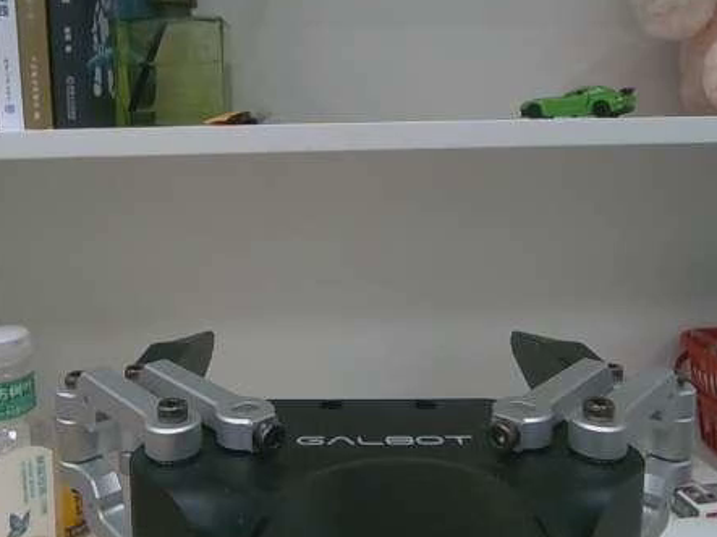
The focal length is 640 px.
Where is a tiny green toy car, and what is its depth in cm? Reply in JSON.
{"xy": [589, 101], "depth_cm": 46.5}
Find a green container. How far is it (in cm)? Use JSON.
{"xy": [172, 67], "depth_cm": 51.7}
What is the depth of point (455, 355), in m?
0.691
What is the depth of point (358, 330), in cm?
68.1
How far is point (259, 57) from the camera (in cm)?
64.4
